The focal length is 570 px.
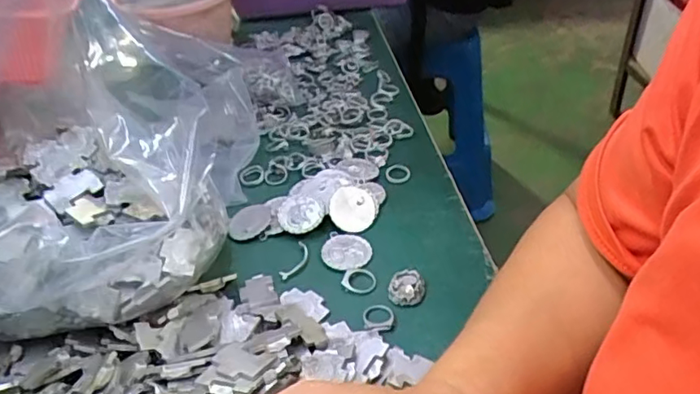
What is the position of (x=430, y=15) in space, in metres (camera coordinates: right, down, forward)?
(0.133, -0.297, 0.938)

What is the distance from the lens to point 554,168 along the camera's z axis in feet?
5.130

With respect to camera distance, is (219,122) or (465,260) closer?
(465,260)

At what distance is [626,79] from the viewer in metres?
1.587

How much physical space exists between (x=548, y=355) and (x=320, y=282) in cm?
17.6

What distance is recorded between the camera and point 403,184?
0.483 metres

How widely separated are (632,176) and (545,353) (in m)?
0.093

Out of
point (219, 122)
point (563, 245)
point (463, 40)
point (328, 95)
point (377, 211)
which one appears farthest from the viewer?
point (463, 40)

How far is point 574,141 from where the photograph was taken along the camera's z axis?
63.86 inches

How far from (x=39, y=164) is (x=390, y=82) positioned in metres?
0.334

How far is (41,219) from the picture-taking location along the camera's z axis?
0.383 meters

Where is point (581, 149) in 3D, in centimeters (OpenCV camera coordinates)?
(65.8, -13.5, 162.5)

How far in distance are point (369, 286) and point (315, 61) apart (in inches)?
12.49

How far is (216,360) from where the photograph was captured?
0.323m

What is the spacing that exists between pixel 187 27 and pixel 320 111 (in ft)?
0.618

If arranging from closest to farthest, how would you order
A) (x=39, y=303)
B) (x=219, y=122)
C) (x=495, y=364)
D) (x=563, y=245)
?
(x=495, y=364), (x=563, y=245), (x=39, y=303), (x=219, y=122)

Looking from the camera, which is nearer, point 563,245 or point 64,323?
point 563,245

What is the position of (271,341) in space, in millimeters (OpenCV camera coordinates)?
(-47, 87, 343)

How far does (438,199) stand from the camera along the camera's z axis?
466 millimetres

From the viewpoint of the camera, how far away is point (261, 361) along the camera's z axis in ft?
1.036

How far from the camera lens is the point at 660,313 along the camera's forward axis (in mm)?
212

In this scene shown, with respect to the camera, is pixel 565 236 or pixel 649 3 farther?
pixel 649 3

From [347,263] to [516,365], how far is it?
0.177 m
